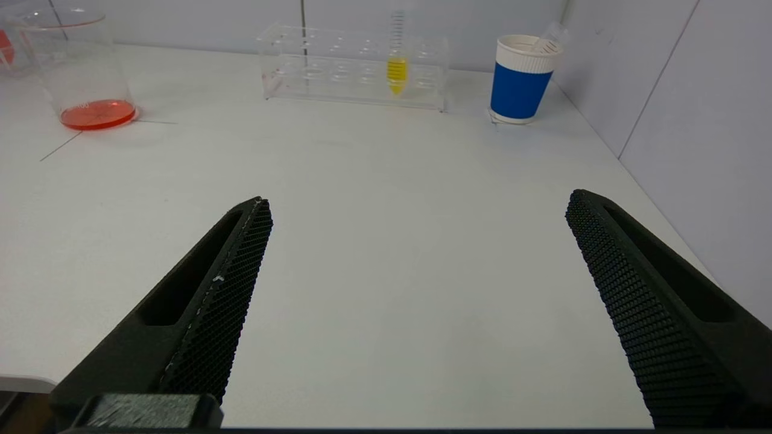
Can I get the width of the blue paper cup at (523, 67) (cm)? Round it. 6 cm.
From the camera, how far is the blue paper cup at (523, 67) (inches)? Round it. 18 in.
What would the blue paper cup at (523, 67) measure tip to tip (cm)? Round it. 11 cm.
